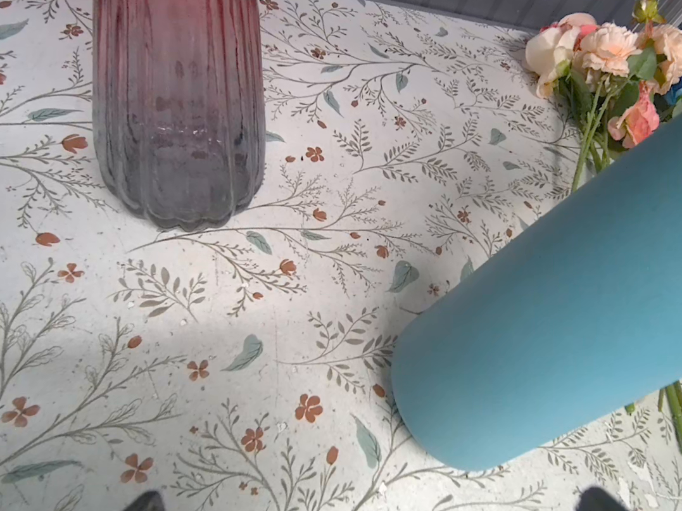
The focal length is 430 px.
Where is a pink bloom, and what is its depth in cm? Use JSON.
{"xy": [634, 125], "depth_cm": 48.9}
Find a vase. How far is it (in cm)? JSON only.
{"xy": [178, 107], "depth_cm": 21.4}
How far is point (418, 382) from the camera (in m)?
0.24
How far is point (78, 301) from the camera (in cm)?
24.3
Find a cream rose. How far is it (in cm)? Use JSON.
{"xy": [608, 44], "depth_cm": 48.6}
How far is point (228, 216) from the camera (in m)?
0.28
